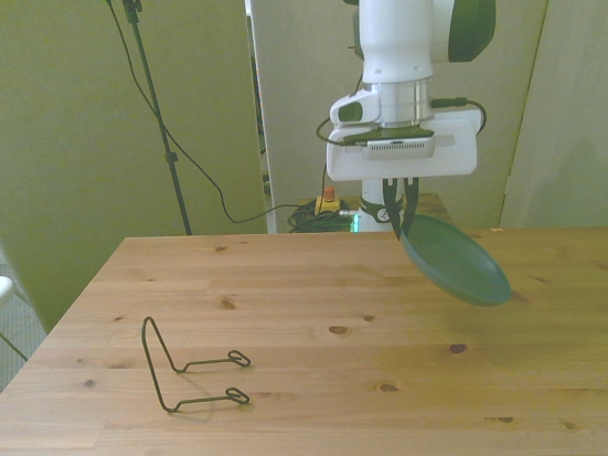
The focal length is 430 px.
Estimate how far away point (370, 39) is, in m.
0.496
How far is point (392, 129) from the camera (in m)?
0.543
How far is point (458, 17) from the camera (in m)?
0.533
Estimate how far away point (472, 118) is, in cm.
54.4
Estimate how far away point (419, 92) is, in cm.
51.2
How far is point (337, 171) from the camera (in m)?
0.595
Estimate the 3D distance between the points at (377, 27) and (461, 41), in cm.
13.4
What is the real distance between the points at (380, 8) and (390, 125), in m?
0.128
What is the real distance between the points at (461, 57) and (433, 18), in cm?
10.5
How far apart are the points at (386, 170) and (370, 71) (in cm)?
12.7
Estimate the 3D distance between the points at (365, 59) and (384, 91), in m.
0.050
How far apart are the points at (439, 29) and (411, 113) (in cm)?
12.2
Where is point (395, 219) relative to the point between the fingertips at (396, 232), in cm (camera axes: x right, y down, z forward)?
-0.6, -1.7, -2.2
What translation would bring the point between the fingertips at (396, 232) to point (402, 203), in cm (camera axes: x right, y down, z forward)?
0.1, -3.8, -3.6
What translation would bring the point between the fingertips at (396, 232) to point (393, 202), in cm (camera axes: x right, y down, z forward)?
-1.1, -4.0, -3.4
